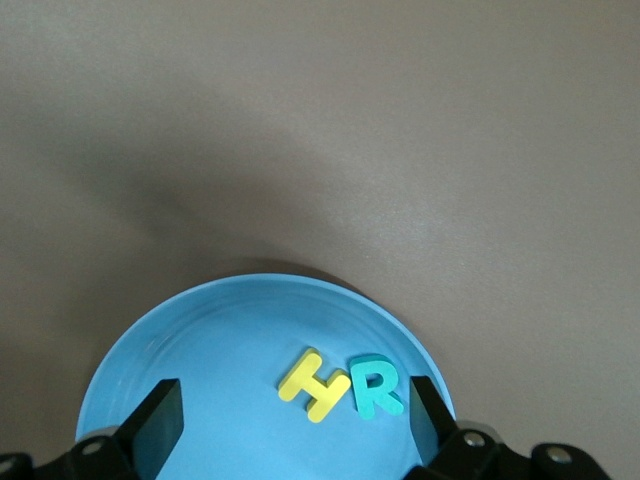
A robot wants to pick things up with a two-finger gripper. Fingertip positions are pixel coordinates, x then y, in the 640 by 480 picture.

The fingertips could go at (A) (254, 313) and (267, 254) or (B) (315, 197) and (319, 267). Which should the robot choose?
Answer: A

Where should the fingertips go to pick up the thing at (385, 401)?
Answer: [[264, 410], [284, 251]]

